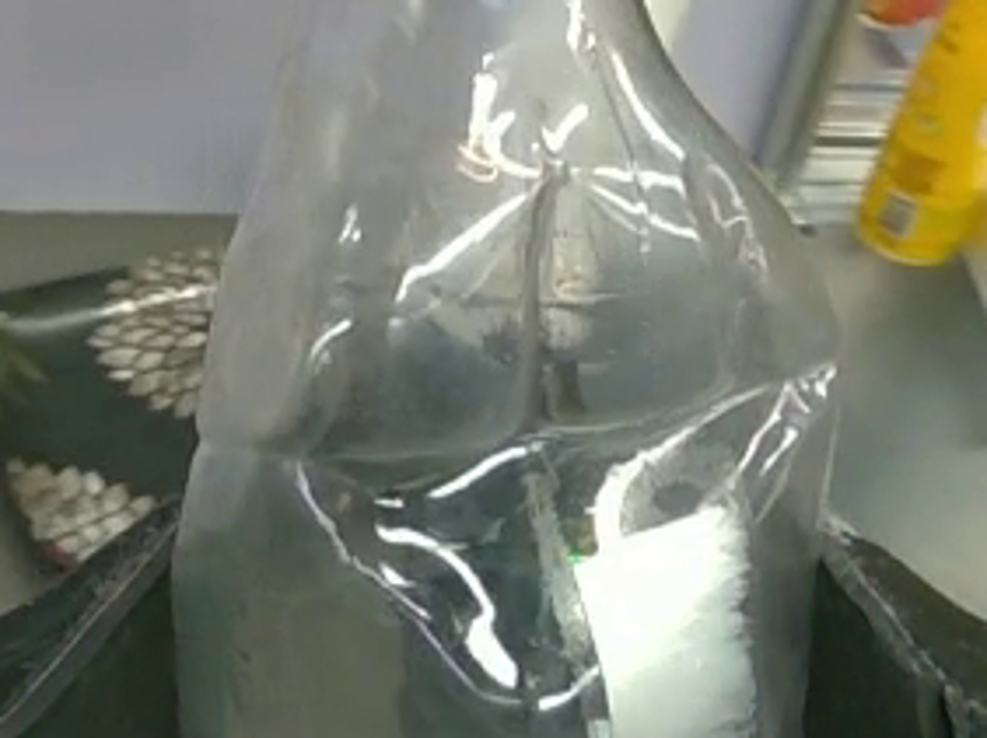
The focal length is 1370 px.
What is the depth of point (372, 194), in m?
0.105
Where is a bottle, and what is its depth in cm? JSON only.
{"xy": [495, 557], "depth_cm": 10.1}
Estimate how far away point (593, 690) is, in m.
0.103
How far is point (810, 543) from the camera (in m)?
0.117
